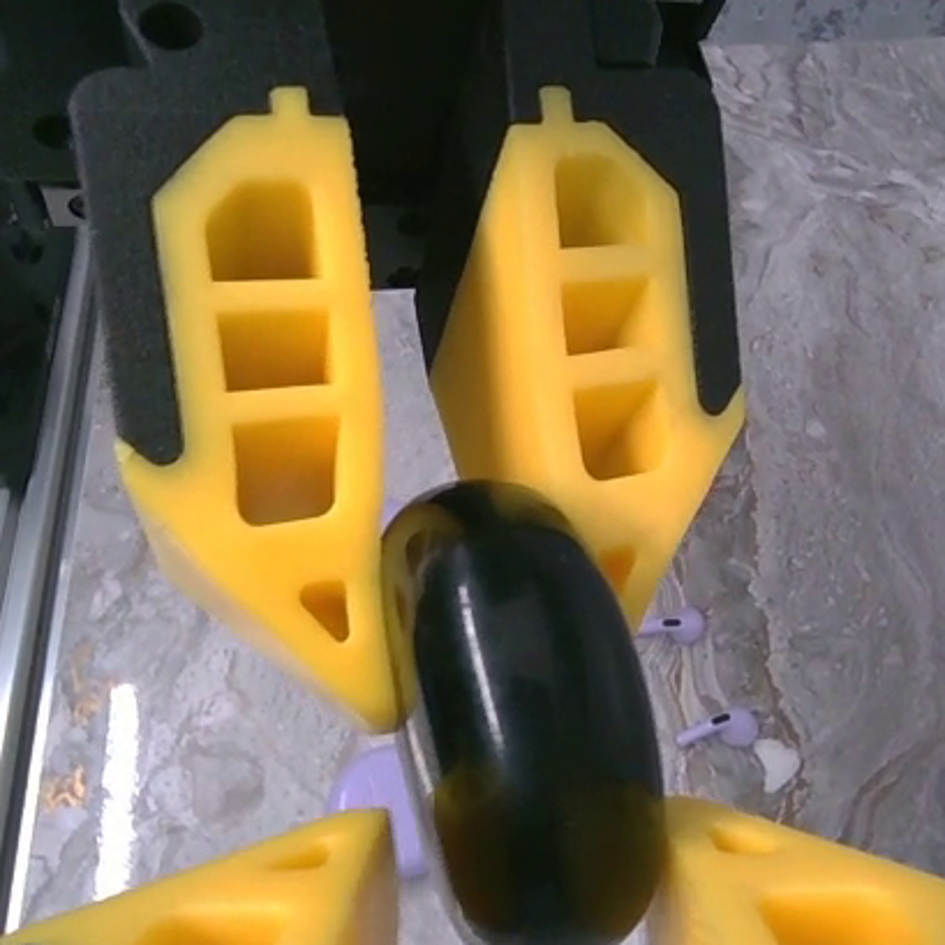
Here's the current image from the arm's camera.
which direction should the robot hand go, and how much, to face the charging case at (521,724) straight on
Left: 0.0 centimeters, up: 2.4 centimeters
